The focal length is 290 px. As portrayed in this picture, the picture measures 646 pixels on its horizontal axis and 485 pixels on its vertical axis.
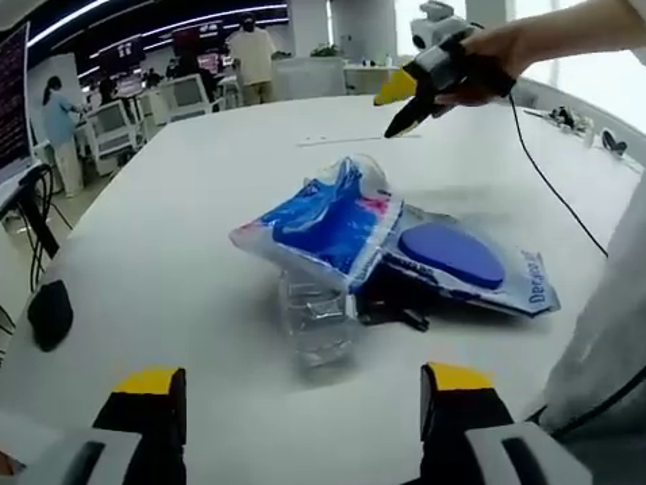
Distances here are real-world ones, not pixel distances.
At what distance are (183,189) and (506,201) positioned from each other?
1.740 feet

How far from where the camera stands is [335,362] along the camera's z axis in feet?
0.648

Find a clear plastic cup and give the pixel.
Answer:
(316, 315)

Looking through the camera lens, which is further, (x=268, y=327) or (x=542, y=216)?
(x=542, y=216)

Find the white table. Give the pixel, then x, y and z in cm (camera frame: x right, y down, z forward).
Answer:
(172, 235), at (-19.6, -0.9, 33.6)

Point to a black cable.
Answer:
(548, 184)

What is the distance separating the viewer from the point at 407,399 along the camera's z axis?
0.170 meters

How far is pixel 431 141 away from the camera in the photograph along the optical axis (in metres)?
0.588

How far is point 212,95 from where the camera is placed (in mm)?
2357

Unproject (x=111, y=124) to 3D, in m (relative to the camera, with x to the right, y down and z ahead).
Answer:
(-2.075, -1.185, 2.077)

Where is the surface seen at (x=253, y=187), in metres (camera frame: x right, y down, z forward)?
(-0.108, -0.087, 0.429)

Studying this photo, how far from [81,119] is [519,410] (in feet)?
12.184

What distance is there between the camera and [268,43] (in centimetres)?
224.5

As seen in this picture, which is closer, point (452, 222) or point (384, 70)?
point (452, 222)

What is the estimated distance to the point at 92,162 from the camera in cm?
268.2

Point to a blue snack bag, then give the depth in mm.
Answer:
(329, 219), 210 mm

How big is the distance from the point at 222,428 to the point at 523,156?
76.0cm

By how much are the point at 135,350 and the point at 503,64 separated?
485mm

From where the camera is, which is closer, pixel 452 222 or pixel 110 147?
pixel 452 222

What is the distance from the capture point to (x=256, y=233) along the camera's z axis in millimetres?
173

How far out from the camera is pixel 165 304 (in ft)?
0.798
